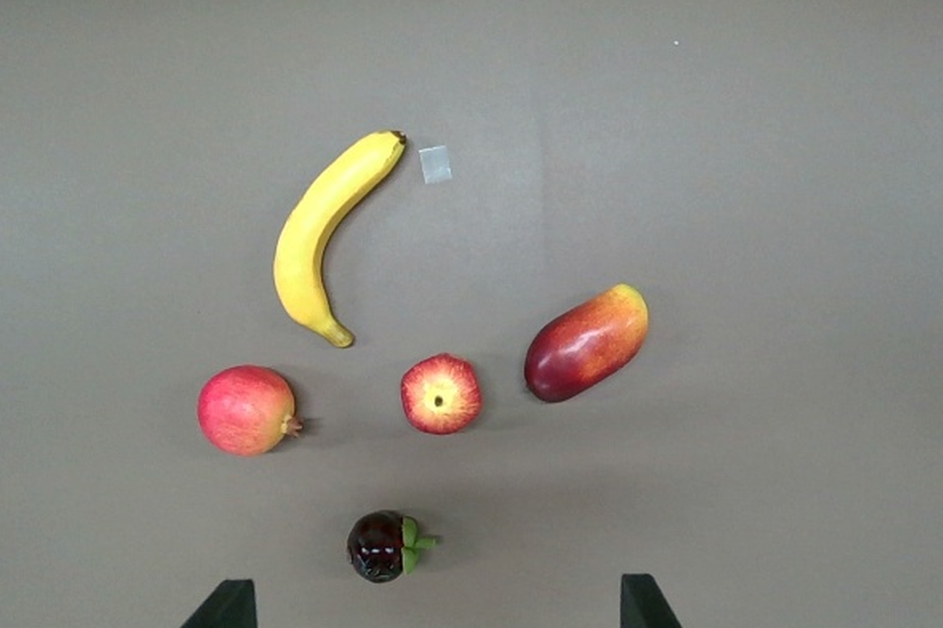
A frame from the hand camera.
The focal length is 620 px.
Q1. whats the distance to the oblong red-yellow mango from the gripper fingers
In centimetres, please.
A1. 35.8

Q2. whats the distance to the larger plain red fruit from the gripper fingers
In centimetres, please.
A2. 38.6

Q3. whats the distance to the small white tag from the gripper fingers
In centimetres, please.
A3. 44.0

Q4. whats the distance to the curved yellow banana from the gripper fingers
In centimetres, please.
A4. 41.2

